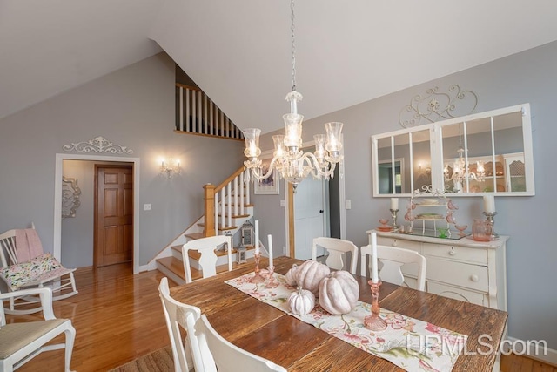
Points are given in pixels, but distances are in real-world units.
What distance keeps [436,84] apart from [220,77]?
9.77 ft

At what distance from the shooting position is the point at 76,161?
14.0 feet

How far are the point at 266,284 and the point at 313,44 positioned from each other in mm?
2509

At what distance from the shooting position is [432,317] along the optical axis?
1.08m

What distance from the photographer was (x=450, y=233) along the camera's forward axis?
6.81 feet

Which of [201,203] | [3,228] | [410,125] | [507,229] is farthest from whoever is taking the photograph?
[201,203]

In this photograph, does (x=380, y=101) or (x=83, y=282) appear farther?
(x=83, y=282)

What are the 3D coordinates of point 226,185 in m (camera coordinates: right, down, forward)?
(-0.96, -0.02, 4.29)

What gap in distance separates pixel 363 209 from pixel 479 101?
1.50 meters

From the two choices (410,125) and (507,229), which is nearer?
(507,229)

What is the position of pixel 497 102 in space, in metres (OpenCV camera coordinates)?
(1.85, -0.71, 1.95)

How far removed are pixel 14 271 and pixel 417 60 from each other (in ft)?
16.2

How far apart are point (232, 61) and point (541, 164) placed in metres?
3.51

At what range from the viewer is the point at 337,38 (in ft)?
7.89

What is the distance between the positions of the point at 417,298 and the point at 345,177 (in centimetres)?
193

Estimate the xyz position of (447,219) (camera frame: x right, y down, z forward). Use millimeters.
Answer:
(1542, 301, 2102)

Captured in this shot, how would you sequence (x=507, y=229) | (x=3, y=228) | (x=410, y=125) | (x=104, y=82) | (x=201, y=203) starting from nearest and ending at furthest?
(x=507, y=229) → (x=410, y=125) → (x=3, y=228) → (x=104, y=82) → (x=201, y=203)

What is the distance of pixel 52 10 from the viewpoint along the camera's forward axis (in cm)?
204

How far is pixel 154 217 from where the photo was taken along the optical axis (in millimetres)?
4289

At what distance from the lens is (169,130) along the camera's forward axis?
4.48 metres

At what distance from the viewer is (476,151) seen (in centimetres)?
208

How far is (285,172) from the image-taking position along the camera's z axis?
1574 mm

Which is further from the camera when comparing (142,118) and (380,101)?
(142,118)
